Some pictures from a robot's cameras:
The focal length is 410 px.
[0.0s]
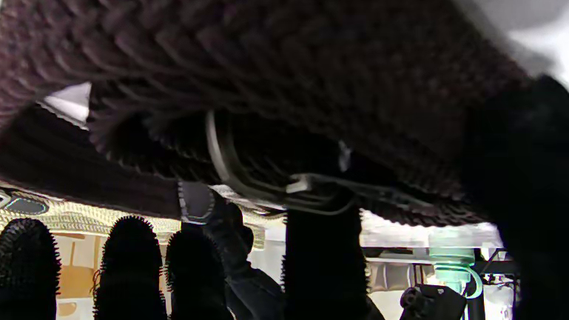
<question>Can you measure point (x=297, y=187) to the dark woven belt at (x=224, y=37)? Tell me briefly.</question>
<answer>Best guess: 5.5 cm.</answer>
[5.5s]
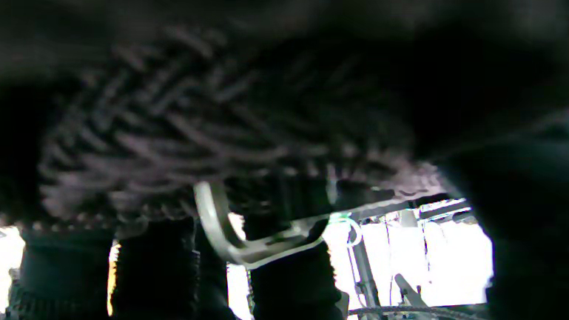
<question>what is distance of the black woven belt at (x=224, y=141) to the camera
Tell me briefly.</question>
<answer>It's 5.7 cm away.</answer>
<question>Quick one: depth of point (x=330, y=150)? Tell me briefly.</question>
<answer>The camera is 6.0 cm from point (x=330, y=150).</answer>
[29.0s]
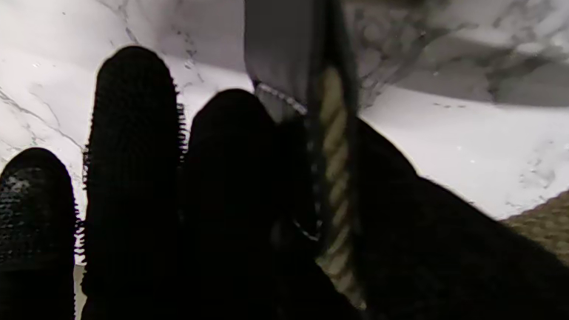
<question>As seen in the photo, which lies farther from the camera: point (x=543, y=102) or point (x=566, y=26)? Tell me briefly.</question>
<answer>My answer is point (x=543, y=102).</answer>
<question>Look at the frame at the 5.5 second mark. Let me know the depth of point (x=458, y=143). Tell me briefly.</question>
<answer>Maybe 6.6 cm.</answer>
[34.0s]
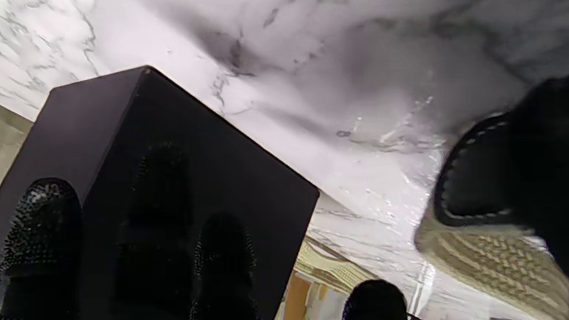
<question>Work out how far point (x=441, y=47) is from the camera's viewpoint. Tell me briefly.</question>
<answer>Close to 10.7 cm.</answer>
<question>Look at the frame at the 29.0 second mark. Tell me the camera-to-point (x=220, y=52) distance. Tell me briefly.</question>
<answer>It's roughly 13.0 cm from the lens.</answer>
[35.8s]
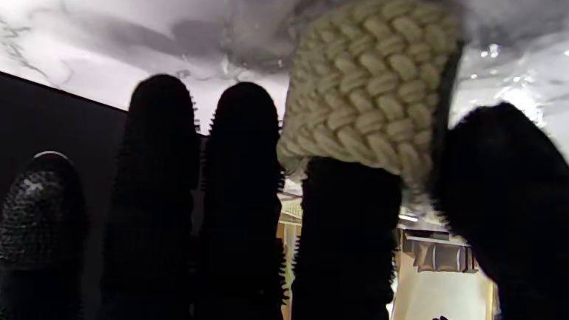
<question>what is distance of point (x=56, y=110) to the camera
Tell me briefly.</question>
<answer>It's about 15.3 cm away.</answer>
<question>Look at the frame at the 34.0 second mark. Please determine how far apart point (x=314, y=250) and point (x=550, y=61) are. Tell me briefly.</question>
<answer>Estimated: 41.2 cm.</answer>
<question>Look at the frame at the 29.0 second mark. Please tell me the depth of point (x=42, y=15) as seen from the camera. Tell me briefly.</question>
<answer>Maybe 11.6 cm.</answer>
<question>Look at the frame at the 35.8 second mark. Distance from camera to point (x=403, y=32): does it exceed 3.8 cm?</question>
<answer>yep</answer>
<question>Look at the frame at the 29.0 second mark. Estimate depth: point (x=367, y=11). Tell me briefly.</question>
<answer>Maybe 11.5 cm.</answer>
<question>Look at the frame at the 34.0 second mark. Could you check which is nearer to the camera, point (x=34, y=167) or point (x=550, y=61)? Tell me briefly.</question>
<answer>Point (x=550, y=61) is nearer.</answer>
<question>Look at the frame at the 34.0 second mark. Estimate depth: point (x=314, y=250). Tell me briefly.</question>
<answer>Roughly 49.1 cm from the viewpoint.</answer>
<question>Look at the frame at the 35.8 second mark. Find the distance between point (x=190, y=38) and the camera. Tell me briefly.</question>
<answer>10.5 cm or so.</answer>
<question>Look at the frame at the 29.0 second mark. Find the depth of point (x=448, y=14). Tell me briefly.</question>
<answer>About 11.6 cm.</answer>
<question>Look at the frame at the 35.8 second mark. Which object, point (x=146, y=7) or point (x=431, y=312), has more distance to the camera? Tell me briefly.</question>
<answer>Point (x=431, y=312) is further.</answer>
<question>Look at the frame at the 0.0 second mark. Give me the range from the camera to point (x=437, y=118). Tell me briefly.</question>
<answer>Looks like 7.2 cm.</answer>
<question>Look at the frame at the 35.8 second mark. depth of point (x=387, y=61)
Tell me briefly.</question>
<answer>Maybe 7.8 cm.</answer>
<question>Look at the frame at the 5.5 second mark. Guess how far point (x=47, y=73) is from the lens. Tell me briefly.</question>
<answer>5.0 cm from the camera.</answer>
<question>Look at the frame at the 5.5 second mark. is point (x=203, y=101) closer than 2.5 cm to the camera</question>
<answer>nope</answer>
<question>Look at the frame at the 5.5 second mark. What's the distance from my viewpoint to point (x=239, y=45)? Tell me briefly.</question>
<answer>Close to 5.4 cm.</answer>
